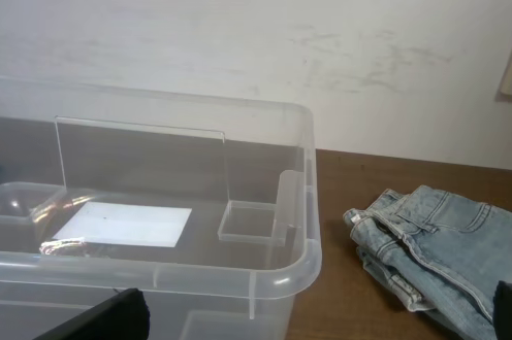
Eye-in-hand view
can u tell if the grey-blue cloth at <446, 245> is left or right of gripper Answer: That's right.
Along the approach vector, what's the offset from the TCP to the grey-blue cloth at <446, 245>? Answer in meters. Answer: About 0.224 m.
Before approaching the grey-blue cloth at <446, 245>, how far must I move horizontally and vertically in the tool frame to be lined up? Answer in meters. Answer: You'd move 0.146 m to the right and 0.135 m down.
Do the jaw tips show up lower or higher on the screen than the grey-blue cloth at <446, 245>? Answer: In the camera image, the jaw tips appear lower than the grey-blue cloth at <446, 245>.
